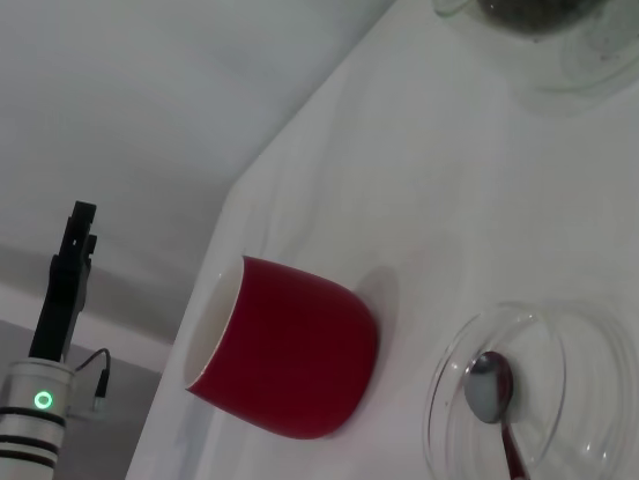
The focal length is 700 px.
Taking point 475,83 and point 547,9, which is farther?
point 475,83

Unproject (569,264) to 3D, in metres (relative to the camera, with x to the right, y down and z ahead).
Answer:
(0.098, 0.010, 0.273)

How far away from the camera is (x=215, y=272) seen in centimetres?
88.5

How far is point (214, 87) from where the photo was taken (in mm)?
831

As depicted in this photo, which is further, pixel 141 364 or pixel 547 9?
pixel 141 364

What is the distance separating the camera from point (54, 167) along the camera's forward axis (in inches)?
42.63

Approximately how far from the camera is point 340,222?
21.15 inches

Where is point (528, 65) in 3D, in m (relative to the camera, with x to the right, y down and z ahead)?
(0.093, -0.078, 0.313)

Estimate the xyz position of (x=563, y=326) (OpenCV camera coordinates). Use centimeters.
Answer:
(9.2, 3.3, 26.2)

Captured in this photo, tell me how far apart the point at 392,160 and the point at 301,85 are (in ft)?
1.09

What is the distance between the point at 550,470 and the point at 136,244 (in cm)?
110.8

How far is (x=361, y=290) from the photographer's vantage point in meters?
0.45

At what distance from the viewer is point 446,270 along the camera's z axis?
359 mm

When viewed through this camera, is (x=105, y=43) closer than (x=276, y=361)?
No

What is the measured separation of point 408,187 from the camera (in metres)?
0.45

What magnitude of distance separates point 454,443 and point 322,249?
274 millimetres

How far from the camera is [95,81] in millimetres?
870

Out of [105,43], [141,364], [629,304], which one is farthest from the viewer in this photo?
[141,364]

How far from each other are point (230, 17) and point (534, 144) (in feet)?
1.55

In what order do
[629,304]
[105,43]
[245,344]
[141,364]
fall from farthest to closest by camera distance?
[141,364] → [105,43] → [245,344] → [629,304]

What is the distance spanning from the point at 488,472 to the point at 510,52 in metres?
0.18

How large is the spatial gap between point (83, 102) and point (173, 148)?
0.12 meters

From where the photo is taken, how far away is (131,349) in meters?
1.63
